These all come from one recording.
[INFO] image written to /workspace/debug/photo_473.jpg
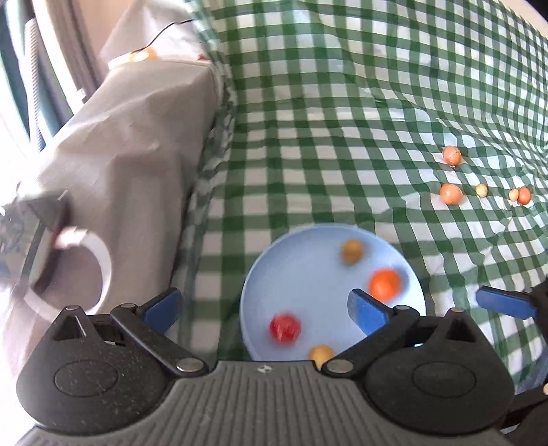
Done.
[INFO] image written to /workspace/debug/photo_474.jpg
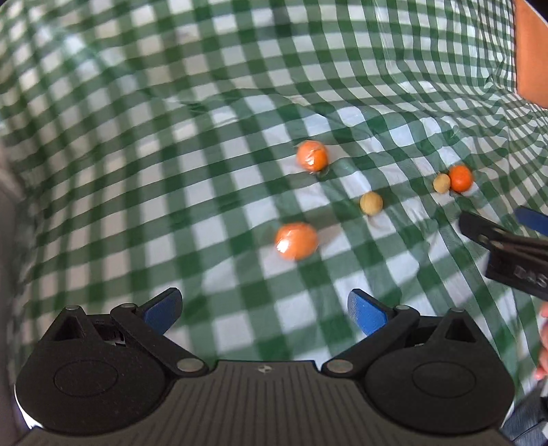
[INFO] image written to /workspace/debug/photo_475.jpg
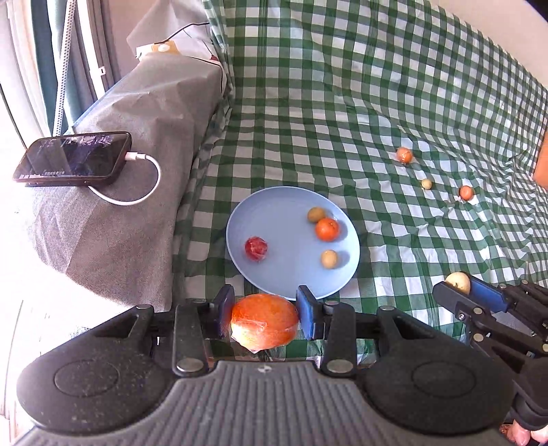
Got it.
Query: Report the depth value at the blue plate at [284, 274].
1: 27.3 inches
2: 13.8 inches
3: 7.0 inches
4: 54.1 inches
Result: 2: 13.8 inches
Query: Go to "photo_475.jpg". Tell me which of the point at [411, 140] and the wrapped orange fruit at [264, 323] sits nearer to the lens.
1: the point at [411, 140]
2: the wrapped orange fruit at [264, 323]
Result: 2: the wrapped orange fruit at [264, 323]
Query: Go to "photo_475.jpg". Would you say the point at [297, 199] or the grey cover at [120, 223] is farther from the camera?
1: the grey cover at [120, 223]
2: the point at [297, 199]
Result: 2: the point at [297, 199]
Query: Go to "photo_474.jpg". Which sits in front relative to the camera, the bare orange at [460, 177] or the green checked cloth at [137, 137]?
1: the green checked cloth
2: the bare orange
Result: 2: the bare orange
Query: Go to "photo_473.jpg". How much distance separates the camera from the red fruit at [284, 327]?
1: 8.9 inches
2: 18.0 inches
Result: 1: 8.9 inches
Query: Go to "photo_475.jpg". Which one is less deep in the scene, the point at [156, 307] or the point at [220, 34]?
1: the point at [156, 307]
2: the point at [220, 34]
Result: 1: the point at [156, 307]
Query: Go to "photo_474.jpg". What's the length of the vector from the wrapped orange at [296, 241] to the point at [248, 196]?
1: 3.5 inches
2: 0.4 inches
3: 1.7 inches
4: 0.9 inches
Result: 1: 3.5 inches
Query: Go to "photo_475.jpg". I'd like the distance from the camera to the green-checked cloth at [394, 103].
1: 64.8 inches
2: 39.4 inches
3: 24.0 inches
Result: 3: 24.0 inches
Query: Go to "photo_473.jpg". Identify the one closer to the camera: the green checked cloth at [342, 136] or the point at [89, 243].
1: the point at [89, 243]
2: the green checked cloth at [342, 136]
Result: 1: the point at [89, 243]
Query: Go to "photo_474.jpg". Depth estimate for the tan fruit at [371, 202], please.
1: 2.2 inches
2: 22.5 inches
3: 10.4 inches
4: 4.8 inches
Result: 3: 10.4 inches
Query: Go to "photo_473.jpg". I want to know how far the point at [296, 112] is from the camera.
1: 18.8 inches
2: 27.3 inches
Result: 1: 18.8 inches
